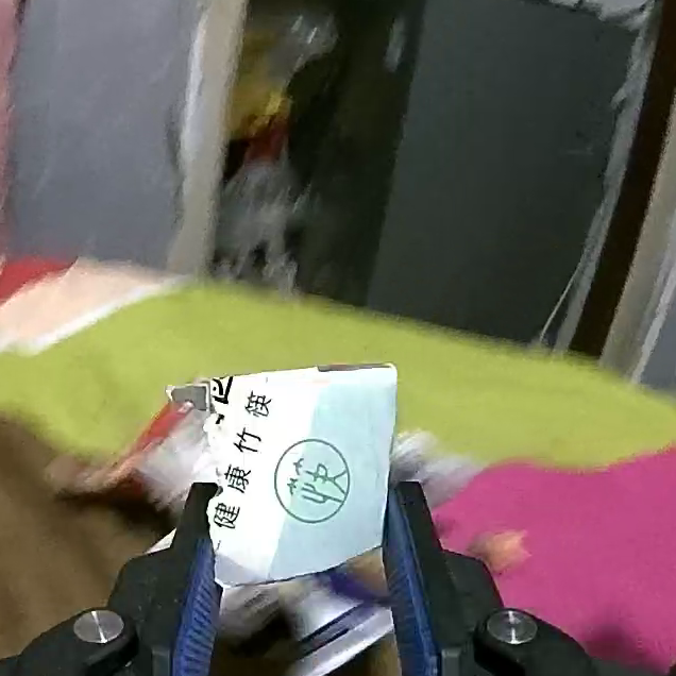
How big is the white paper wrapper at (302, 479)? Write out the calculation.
Real span ≈ 3.5 cm
Opposite edges: (299, 370), (306, 574)
Span in the image = sqrt((306 - 299)^2 + (574 - 370)^2) = 204 px
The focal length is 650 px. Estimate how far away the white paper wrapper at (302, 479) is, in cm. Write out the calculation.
Distance = focal length * real span / span in the image = 650 * 3.5 / 204 = 11.2 cm
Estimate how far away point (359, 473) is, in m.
0.12
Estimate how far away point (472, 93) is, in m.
1.12
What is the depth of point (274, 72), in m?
1.69
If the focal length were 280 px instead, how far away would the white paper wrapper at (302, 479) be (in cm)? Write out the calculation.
Distance = focal length * real span / span in the image = 280 * 3.5 / 204 = 4.8 cm
